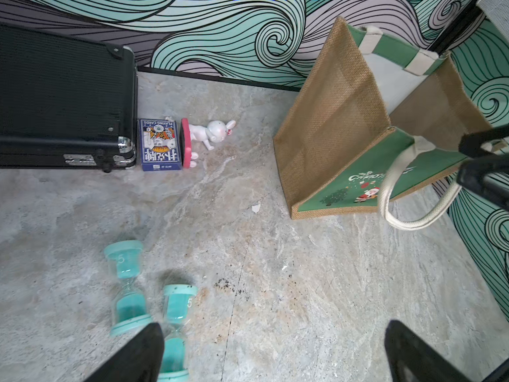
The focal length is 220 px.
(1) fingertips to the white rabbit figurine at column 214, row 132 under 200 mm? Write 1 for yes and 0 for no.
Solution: 0
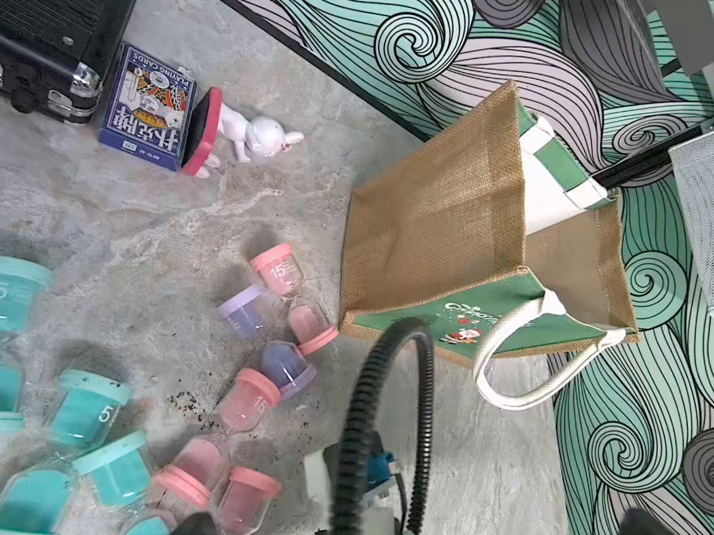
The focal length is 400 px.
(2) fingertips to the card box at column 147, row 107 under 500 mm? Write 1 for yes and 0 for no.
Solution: 1
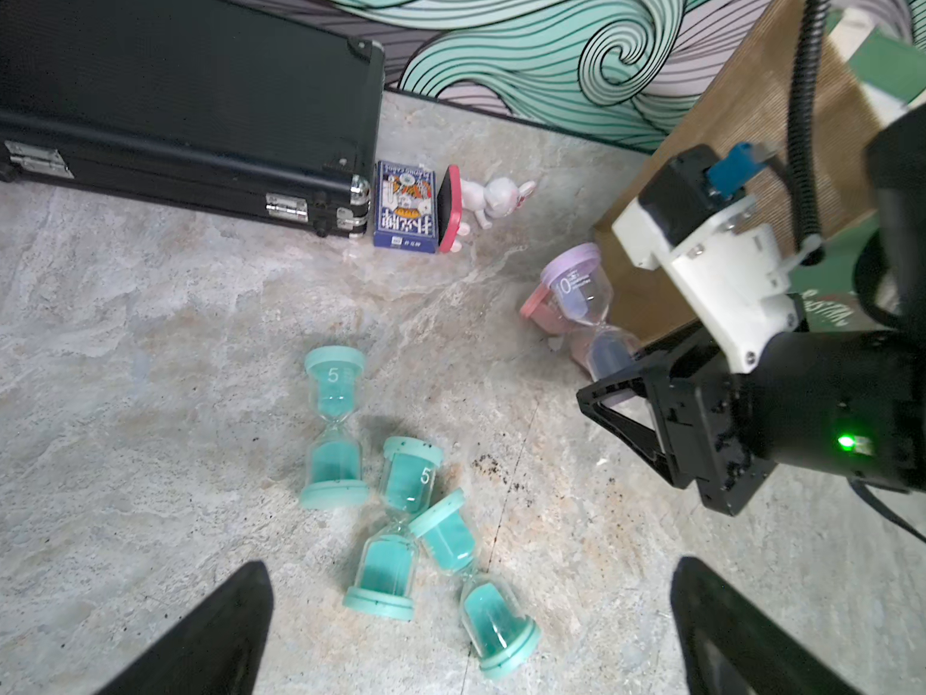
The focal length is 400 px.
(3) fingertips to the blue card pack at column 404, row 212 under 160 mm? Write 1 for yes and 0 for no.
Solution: 0
